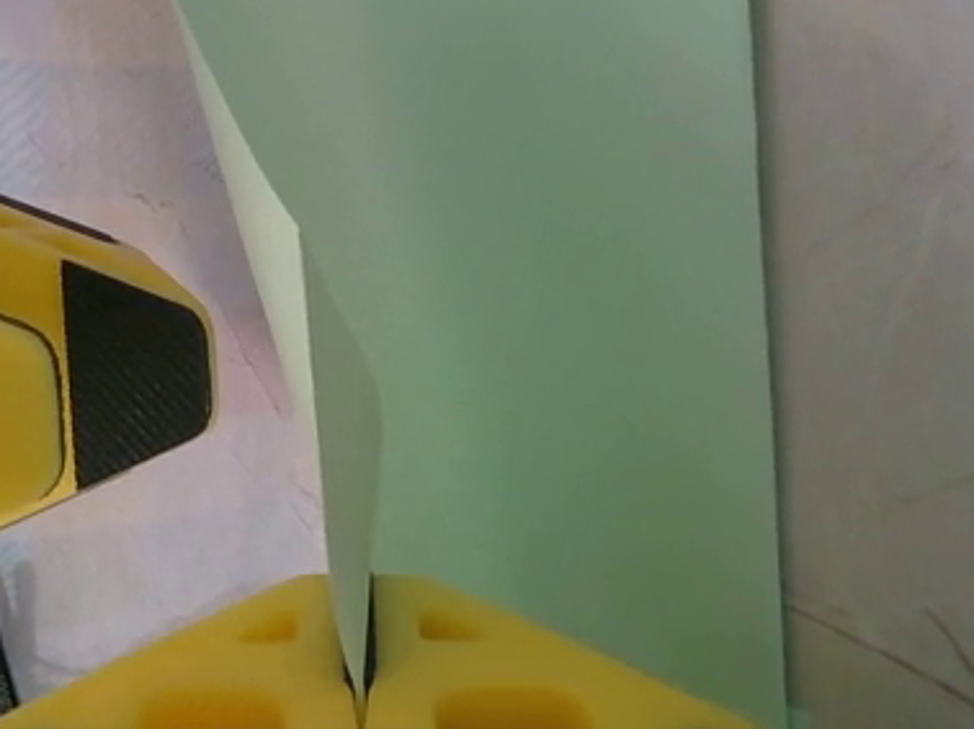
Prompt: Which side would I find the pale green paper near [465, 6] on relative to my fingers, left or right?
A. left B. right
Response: B

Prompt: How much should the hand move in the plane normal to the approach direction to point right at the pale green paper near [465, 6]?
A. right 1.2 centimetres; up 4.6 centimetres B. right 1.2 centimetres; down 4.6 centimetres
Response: A

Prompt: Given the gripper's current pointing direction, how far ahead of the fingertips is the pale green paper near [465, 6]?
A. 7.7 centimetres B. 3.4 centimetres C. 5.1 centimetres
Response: C

